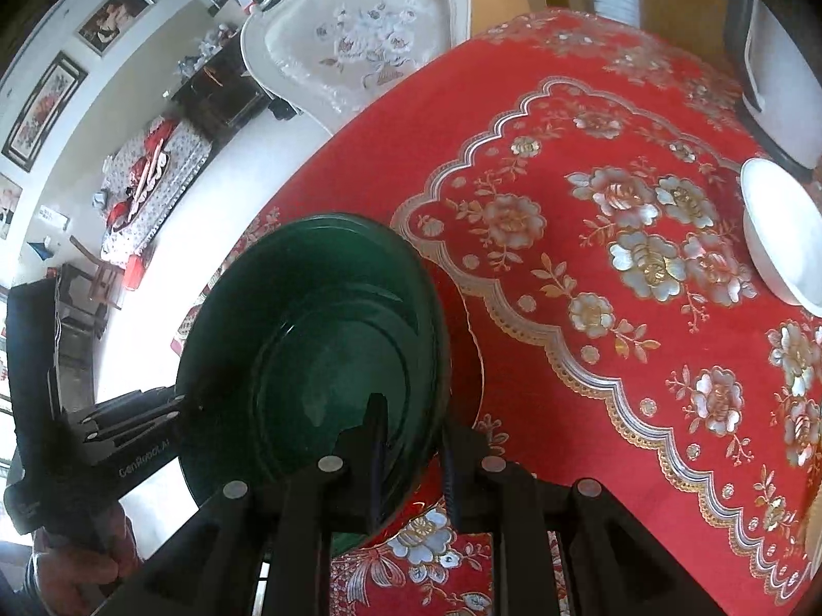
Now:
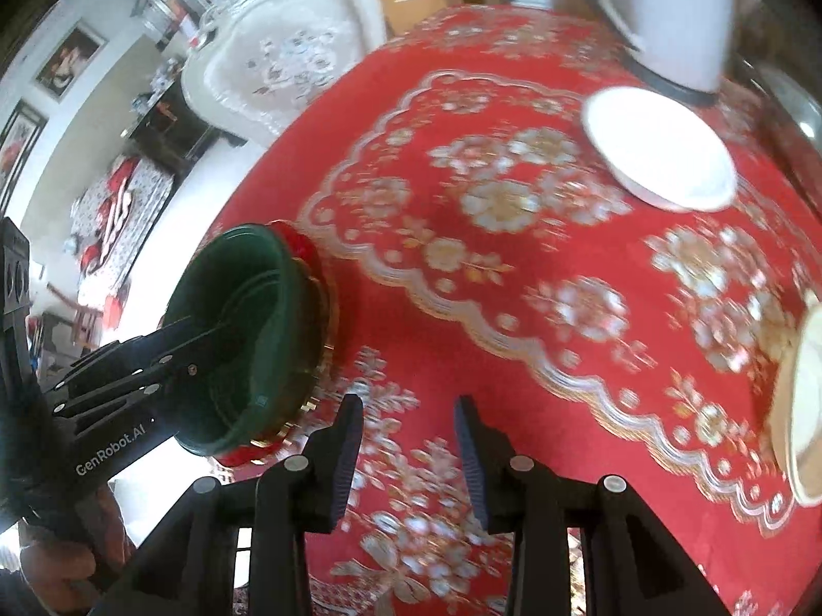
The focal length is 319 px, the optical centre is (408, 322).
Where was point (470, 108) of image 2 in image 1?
[603, 131]
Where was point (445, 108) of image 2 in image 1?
[574, 124]
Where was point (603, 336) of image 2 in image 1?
[723, 430]
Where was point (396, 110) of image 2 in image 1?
[513, 112]
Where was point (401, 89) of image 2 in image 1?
[515, 89]
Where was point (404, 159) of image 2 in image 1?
[533, 176]
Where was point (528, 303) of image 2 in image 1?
[668, 388]
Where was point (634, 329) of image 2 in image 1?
[745, 424]
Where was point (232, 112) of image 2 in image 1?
[293, 81]
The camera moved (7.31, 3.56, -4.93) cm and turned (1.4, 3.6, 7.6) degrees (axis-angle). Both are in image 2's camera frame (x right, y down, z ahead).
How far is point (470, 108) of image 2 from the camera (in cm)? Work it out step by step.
Same point in image 1: (603, 131)
Lens distortion: too large to triangulate
Depth by eye ≈ 26.9 cm
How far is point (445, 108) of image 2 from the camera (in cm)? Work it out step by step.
Same point in image 1: (574, 124)
Lens distortion: too large to triangulate
Depth by eye ≈ 28.0 cm
